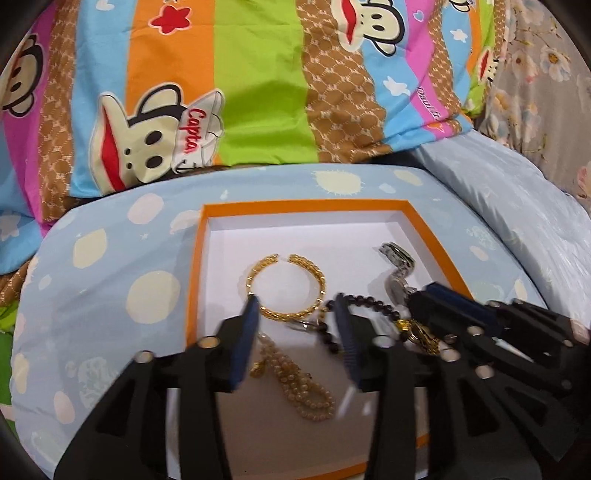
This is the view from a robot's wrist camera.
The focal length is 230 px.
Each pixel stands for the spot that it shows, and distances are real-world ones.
1. Based on this photo, what's the distance between the point at (x=304, y=251) and the point at (x=394, y=243)?
9cm
2. Is it the case that the point at (x=470, y=352) lies farther from the camera than the point at (x=394, y=243)? Yes or no?
no
3. What's the z-distance of the point at (x=396, y=338) from the camera?
15cm
4. Checking: how far is the point at (x=356, y=117) from my camera right now?
33cm
5. Of the two, the point at (x=299, y=81) and the point at (x=313, y=211), which is closest to the camera?
the point at (x=313, y=211)
6. How far back from the lens is the point at (x=304, y=251)?
20cm
